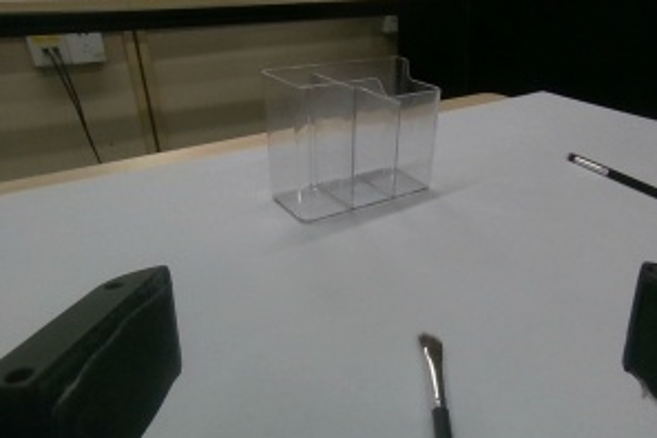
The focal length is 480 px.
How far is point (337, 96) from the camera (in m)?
0.324
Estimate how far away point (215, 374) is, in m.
0.232
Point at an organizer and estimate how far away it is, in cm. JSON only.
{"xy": [352, 113], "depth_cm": 33.6}
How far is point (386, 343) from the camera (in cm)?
25.2
